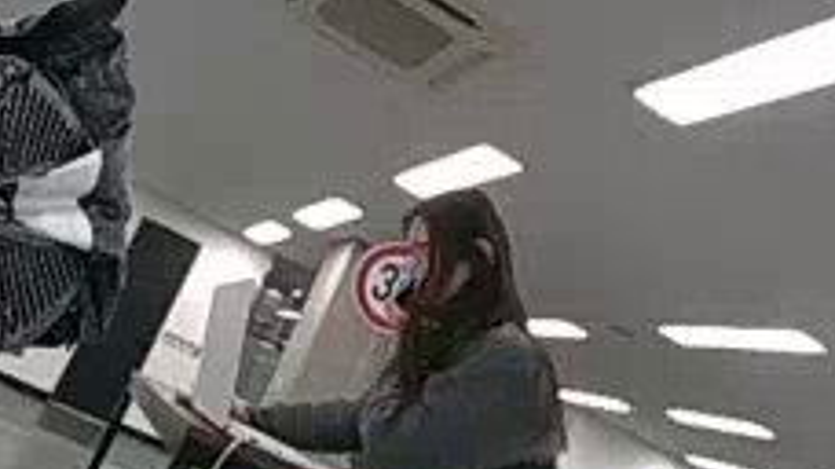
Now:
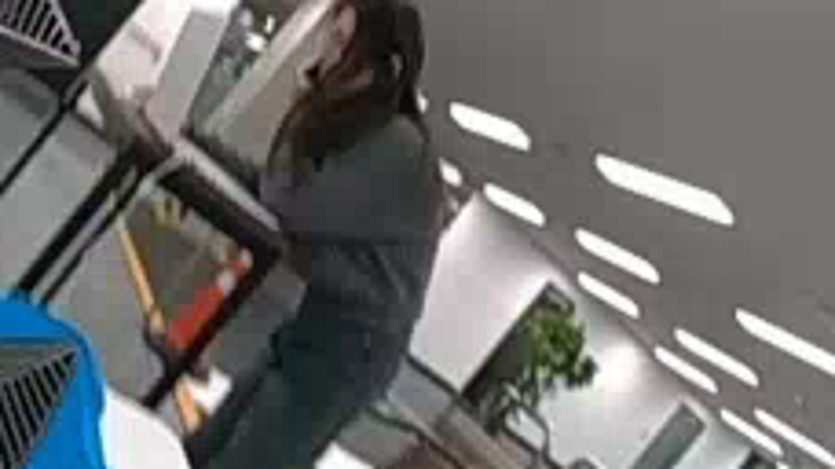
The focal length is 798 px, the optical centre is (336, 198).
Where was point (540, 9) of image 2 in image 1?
[548, 200]
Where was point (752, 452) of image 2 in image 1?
out of view
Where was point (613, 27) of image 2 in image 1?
[626, 195]
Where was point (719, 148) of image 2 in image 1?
[780, 280]
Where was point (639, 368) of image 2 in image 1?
out of view
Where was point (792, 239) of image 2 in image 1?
out of view
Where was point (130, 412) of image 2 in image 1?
out of view
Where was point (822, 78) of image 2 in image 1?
out of view
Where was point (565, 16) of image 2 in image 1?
[577, 199]
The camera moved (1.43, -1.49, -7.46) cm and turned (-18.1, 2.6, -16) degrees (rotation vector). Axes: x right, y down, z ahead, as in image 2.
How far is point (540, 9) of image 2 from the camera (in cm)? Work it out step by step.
Match in image 1: (548, 200)
Lens distortion: small
Without the rotation = (548, 200) rotated by (18.1, -2.6, 16) degrees = (544, 1)
Disparity in y = 1 − 9 = -8 px, too small to triangulate
Estimated depth ≈ 439.6 cm
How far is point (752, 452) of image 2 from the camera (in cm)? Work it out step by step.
Match in image 1: out of view, so can't triangulate
Estimated depth ≈ 649.2 cm
